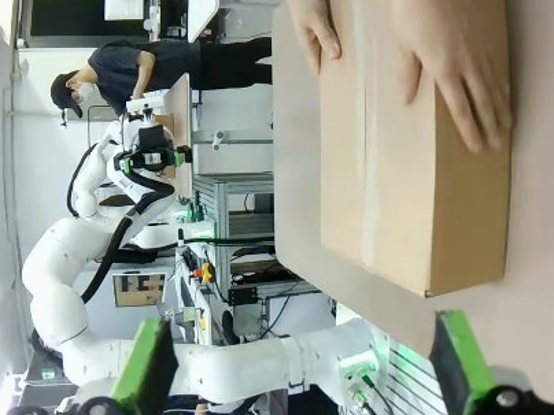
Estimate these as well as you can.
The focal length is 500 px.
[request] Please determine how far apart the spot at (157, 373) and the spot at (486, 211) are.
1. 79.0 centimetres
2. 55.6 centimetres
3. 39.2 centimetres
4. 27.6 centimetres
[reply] 3.
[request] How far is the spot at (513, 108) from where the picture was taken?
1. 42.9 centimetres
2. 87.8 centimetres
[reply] 1.
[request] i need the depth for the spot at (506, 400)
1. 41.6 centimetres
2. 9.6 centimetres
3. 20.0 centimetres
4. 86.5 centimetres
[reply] 2.
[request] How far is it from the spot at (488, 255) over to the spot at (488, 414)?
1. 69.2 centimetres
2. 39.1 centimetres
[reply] 2.
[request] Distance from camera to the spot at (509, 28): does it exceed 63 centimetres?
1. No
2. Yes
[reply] 1.
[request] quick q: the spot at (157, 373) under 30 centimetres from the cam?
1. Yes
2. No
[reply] 1.
